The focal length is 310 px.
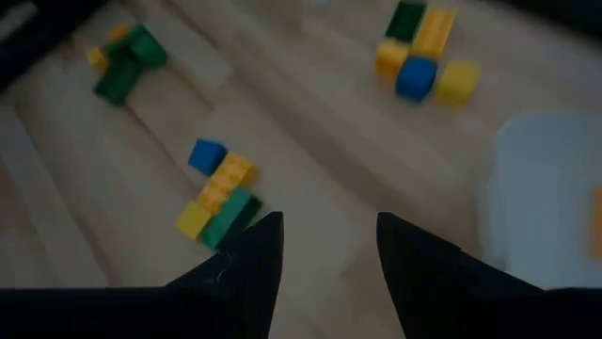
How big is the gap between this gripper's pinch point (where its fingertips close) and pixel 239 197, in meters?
0.20

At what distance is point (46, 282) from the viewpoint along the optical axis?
0.35 meters

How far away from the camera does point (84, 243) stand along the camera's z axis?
1.159 feet

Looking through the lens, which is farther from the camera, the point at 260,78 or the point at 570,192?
the point at 260,78

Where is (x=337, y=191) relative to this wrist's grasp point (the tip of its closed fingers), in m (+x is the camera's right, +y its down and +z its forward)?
(0.022, 0.002, 0.197)

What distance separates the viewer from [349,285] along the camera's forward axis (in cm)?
27.3

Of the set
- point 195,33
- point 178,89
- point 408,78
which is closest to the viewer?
point 408,78

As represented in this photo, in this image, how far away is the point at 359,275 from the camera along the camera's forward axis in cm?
27.4

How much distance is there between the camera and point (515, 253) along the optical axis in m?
0.25

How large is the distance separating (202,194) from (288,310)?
0.463 feet

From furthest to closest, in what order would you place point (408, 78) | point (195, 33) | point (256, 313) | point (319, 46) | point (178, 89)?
point (195, 33), point (178, 89), point (319, 46), point (408, 78), point (256, 313)

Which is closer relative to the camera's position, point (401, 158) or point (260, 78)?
point (401, 158)

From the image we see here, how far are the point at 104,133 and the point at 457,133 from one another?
0.43 meters

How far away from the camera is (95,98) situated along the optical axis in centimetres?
43.6

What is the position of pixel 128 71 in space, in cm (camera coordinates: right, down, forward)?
(-24.0, -13.6, 41.3)

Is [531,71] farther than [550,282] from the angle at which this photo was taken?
Yes

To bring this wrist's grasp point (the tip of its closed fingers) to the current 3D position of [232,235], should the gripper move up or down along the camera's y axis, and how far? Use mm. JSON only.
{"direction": "down", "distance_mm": 44}

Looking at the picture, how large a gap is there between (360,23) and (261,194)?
0.24m

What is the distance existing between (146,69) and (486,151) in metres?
0.44

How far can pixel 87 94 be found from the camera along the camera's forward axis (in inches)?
17.45

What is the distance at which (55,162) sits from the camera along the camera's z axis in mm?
410

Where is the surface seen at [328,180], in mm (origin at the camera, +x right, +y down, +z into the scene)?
(25, 9, 312)

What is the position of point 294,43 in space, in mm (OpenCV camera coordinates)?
(-12, -162, 386)

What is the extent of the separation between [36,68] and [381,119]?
0.56 m

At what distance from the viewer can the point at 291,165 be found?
1.075 ft

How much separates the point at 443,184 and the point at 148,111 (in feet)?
1.21

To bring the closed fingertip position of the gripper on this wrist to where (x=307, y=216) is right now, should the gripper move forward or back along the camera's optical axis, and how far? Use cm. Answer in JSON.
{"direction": "forward", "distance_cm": 19.5}
